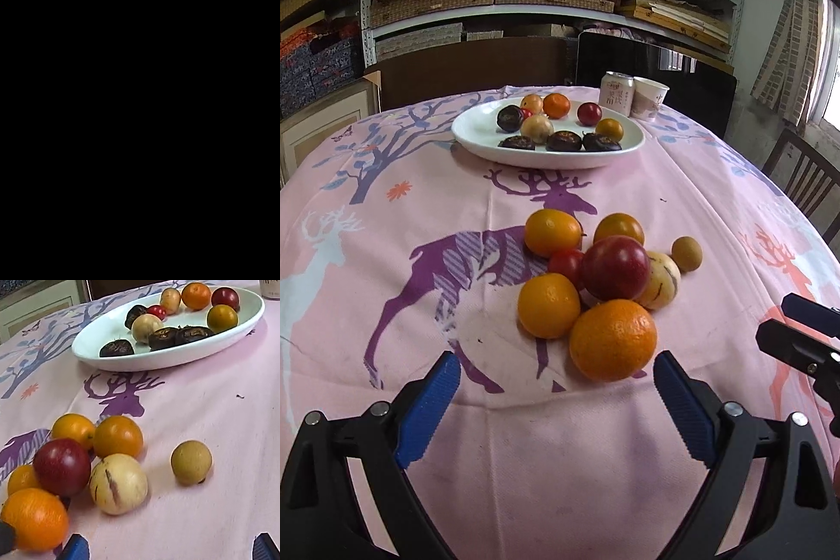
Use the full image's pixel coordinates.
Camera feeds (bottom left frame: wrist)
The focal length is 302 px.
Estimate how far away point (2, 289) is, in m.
1.264
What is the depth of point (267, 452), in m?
0.203
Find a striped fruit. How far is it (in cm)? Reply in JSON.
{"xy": [119, 486], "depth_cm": 18.5}
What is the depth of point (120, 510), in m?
0.188
